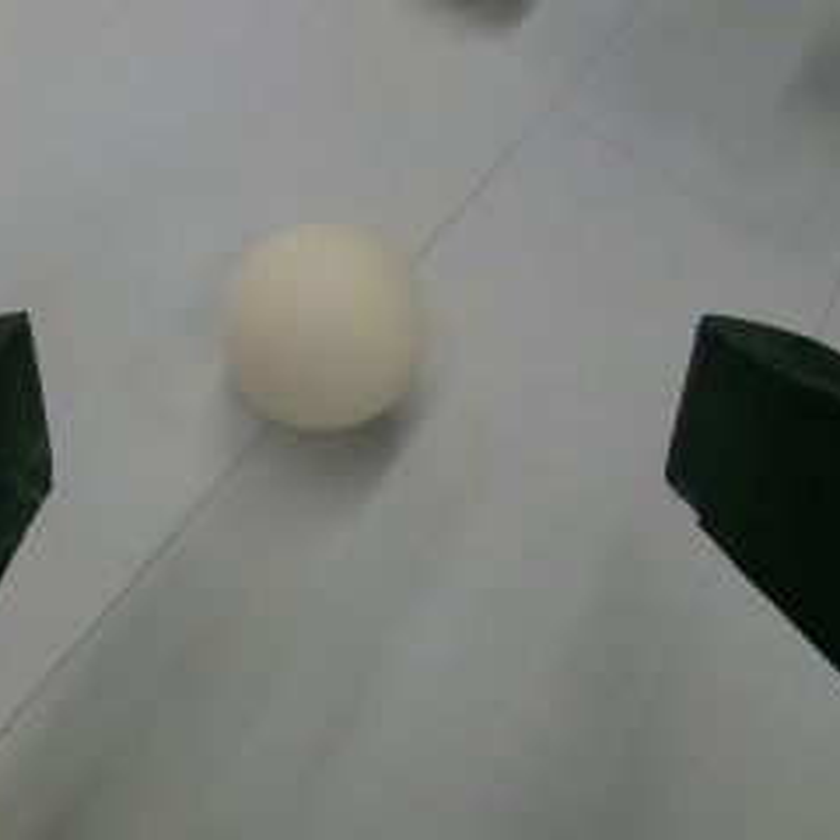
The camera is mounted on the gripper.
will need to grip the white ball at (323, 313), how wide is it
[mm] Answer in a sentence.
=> It's about 36 mm across.
